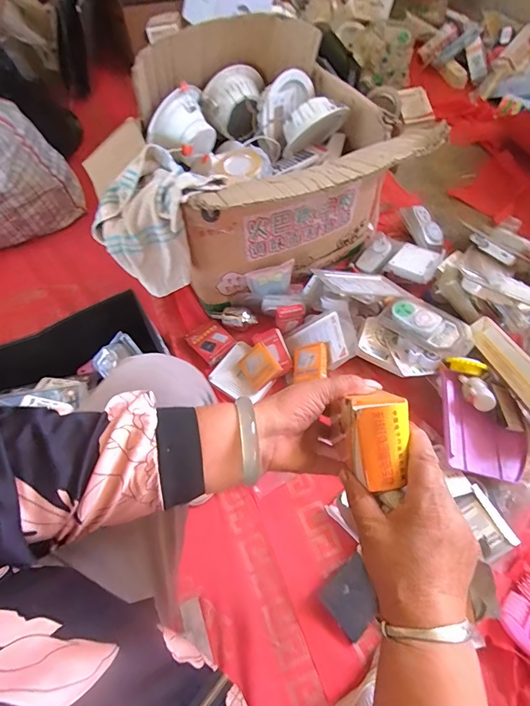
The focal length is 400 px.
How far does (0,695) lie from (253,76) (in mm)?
1051

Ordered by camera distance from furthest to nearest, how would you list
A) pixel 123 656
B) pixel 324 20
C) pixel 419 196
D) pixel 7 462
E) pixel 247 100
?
pixel 324 20 > pixel 419 196 > pixel 247 100 > pixel 7 462 > pixel 123 656

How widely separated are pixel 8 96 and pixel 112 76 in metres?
0.633

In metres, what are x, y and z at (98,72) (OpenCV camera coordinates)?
(-0.645, -1.088, 1.543)

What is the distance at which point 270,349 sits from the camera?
0.901 m

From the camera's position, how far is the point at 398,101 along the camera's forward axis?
1334 millimetres

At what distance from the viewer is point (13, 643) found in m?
0.198

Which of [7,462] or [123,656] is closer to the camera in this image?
[123,656]

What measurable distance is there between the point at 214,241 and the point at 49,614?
0.697 metres

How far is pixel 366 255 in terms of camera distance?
41.56 inches

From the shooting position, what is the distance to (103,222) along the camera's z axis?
29.04 inches

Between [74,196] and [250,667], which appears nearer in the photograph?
[250,667]

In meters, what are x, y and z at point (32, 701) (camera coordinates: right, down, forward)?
(-0.107, 0.160, 0.183)

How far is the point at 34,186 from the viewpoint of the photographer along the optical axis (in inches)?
41.74

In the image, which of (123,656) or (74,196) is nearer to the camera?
(123,656)

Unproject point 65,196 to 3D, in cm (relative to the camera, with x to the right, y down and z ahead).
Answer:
(-58.9, -46.2, 117.5)

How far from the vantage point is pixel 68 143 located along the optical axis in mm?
1349

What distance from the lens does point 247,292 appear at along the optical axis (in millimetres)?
944

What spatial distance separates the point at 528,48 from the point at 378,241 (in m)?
1.081

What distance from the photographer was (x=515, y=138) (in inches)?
49.54

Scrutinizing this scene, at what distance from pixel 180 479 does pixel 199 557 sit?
522 mm

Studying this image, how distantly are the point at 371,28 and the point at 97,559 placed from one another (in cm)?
176.3

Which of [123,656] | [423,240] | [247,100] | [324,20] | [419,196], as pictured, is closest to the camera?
[123,656]
